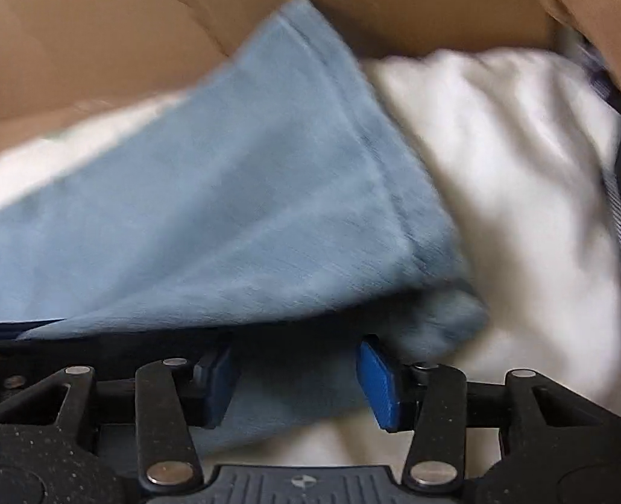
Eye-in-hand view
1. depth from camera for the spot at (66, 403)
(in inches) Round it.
3 inches
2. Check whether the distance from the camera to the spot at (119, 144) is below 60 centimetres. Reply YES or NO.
YES
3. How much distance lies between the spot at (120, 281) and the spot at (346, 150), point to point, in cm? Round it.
14 centimetres
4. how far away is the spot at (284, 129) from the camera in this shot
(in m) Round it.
0.23 metres
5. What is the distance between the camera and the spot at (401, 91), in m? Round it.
0.21 metres
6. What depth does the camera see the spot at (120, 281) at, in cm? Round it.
22 centimetres
